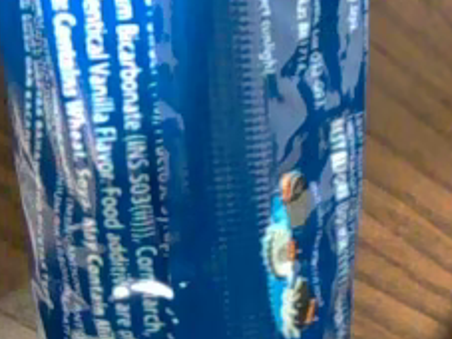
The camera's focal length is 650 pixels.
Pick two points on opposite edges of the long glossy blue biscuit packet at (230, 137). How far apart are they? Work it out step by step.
True span ≈ 4.4 cm
Endpoints: (16, 137), (363, 137)
Span in the image = 363 - 16 = 347 px
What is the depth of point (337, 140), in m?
0.080
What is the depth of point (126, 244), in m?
0.069
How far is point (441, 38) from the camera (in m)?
0.120
